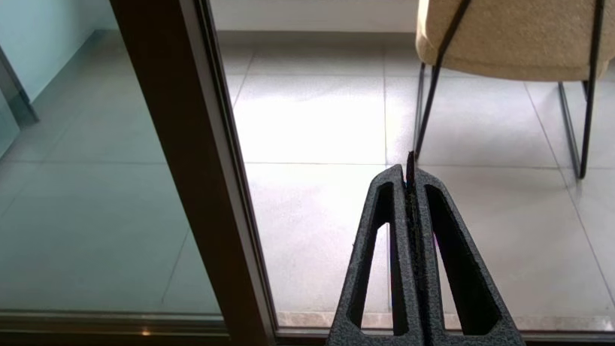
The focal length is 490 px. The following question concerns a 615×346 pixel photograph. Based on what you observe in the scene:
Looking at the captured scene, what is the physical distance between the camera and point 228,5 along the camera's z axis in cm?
226.4

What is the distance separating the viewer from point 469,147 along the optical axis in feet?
5.664

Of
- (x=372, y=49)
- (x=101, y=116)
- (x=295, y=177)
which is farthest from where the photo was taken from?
(x=372, y=49)

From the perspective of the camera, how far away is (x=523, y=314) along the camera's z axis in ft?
3.915

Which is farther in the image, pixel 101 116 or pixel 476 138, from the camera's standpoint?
pixel 476 138

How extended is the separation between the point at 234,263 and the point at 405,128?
1092 mm

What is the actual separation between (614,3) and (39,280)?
1.517 meters

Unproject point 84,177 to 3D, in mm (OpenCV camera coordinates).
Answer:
(-386, 10, 906)

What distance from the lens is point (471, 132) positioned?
1793mm

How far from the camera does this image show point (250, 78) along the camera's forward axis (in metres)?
2.177

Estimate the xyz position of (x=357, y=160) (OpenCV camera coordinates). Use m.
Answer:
(0.177, -0.040, 1.716)

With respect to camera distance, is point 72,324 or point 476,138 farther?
point 476,138

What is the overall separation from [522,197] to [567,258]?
0.266m

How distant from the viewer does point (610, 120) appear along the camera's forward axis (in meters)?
1.785

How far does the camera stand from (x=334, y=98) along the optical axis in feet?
6.628

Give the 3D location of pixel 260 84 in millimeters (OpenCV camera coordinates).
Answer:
(-191, -367, 2140)

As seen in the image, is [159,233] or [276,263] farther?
[276,263]

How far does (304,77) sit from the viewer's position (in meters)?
2.158

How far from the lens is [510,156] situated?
5.516 feet

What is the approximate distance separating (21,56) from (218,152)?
295 millimetres

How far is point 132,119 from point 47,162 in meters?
0.214

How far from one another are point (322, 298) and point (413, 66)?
125.2cm

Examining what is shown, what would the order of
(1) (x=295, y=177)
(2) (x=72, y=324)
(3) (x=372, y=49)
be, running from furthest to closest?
(3) (x=372, y=49) → (1) (x=295, y=177) → (2) (x=72, y=324)
